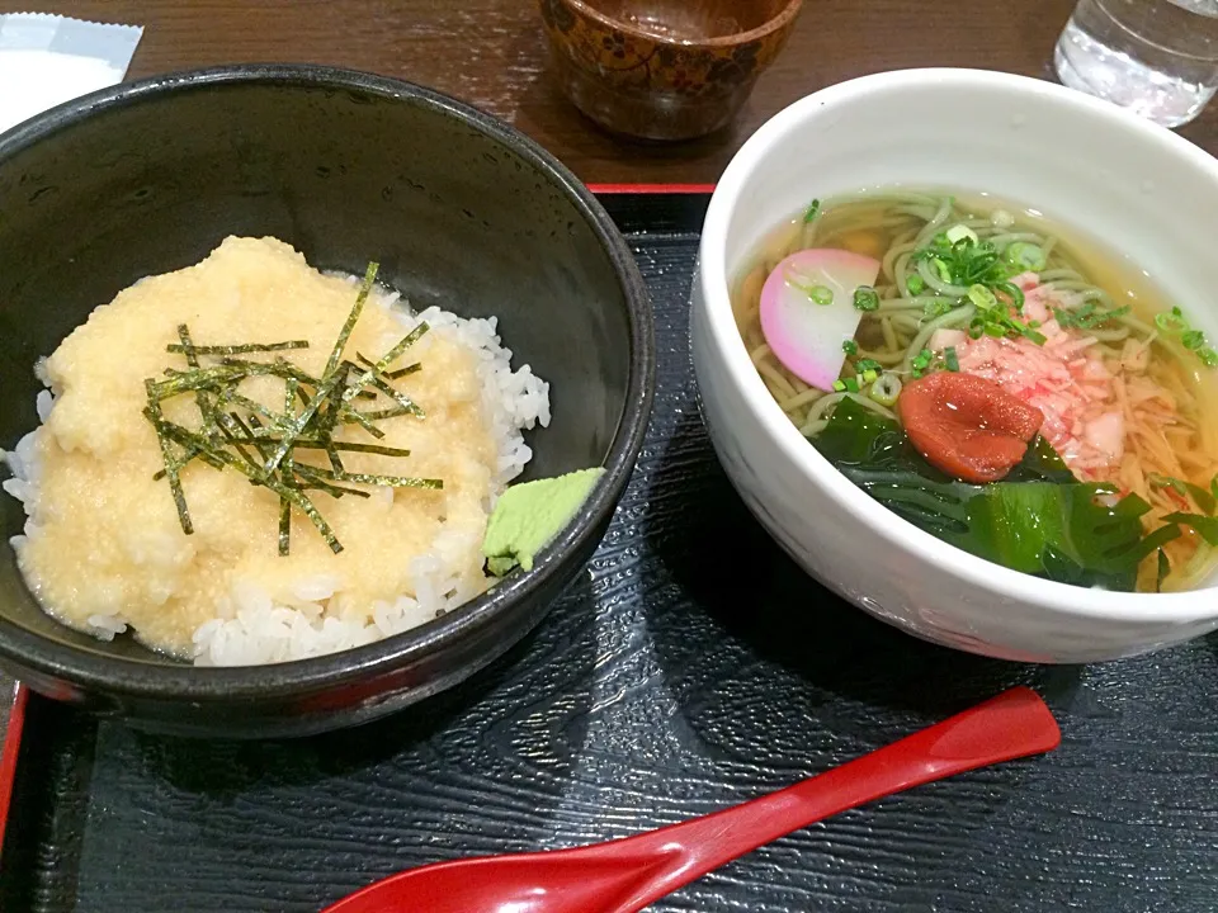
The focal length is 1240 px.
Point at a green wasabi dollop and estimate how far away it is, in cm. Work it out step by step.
Position in the image: (533, 518)
Opposite edges: (486, 559), (600, 467)
Size in pixels = √((600 − 486)² + (559 − 467)²) = 146 px
Actual size ≈ 3.6 cm
Depth = focal length × actual size ÷ size in pixels = 1240 × 3.6 ÷ 146 = 30.6 cm
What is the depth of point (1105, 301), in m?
0.384
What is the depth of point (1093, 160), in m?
0.367
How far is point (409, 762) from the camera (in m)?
0.309
